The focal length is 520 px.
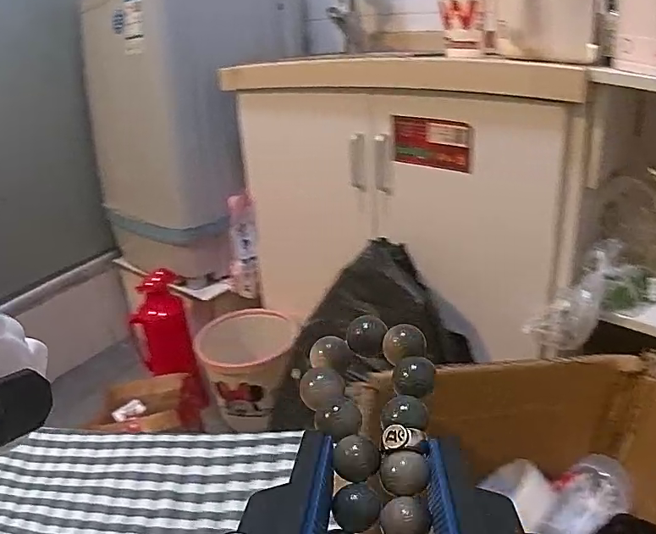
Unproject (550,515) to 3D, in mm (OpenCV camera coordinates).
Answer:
(155, 174, 315)

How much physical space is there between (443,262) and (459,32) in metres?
0.38

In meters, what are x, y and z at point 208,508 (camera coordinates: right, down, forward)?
(-0.100, 0.191, 0.381)

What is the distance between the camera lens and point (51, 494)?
39.5 centimetres

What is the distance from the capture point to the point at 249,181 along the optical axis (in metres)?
1.13

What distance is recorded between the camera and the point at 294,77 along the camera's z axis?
0.92 metres

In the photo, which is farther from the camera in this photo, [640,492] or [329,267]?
[329,267]

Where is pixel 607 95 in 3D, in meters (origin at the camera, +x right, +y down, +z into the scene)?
(0.378, -0.246, 0.624)

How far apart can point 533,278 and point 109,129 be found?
42.88 inches

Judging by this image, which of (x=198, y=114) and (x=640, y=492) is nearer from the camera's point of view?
(x=640, y=492)

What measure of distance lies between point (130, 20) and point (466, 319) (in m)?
0.95

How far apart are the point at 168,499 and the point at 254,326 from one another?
835 mm

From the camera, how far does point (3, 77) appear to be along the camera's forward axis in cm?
114.6

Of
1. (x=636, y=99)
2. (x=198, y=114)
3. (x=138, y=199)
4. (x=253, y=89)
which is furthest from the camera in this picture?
(x=138, y=199)

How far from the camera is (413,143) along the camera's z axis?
0.82 m

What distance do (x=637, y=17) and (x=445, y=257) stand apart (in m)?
0.50

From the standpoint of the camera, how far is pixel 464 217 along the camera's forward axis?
2.657ft

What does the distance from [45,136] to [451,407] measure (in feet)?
4.49

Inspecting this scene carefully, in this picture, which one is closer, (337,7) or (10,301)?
(337,7)

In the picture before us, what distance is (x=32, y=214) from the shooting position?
4.324 feet

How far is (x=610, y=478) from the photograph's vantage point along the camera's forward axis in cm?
33.4

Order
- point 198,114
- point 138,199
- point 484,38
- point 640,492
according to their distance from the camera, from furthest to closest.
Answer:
point 138,199, point 198,114, point 484,38, point 640,492

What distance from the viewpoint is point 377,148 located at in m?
0.87
